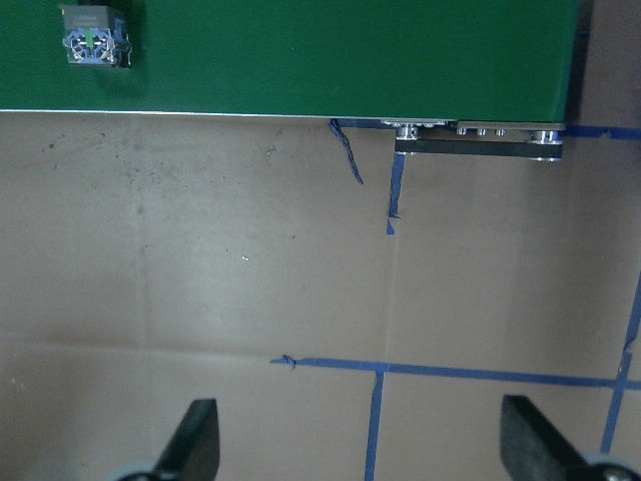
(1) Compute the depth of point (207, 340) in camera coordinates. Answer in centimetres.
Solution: 48.5 cm
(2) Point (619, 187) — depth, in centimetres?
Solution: 41.9 cm
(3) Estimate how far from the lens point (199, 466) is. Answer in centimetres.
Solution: 12.5 cm
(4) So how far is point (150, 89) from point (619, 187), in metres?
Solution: 0.411 m
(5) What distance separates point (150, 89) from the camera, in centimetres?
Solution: 35.8 cm
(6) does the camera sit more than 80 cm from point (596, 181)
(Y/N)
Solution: N
